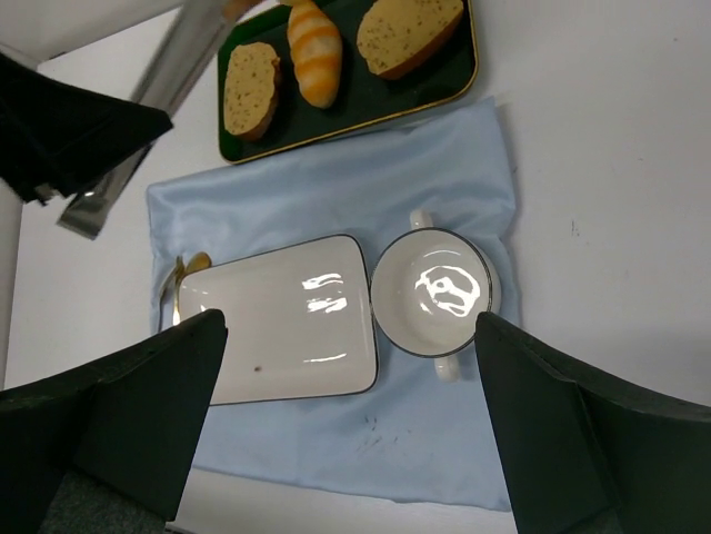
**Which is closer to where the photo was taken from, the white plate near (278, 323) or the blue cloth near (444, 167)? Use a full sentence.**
The nearer to the camera, of the white plate near (278, 323) and the blue cloth near (444, 167), is the blue cloth.

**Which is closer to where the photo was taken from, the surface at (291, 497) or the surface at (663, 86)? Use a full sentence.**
The nearer to the camera, of the surface at (291, 497) and the surface at (663, 86), is the surface at (663, 86).

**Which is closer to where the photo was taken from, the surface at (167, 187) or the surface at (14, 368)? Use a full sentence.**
The nearer to the camera, of the surface at (167, 187) and the surface at (14, 368), is the surface at (167, 187).

